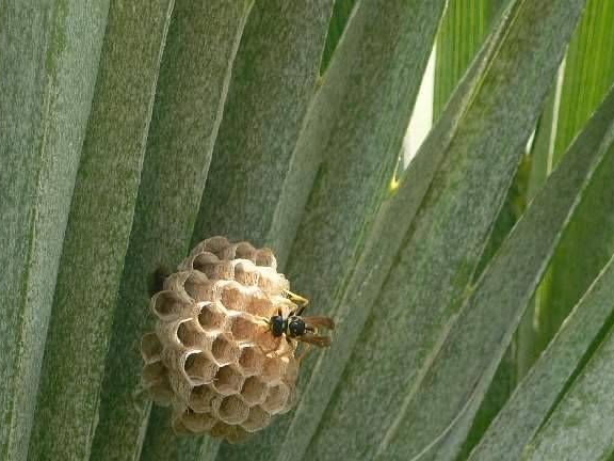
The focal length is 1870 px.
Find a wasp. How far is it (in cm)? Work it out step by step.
Pixel: (300, 324)
Opposite edges: (277, 313), (329, 338)
Size in the image = sqrt((329 - 277)**2 + (338 - 313)**2) = 58 px
True size ~ 1.4 cm
Depth = focal length * true size / size in the image = 1870 * 1.4 / 58 = 45.1 cm
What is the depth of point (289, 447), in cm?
49.8
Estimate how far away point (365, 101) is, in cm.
50.0
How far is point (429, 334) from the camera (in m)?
0.508
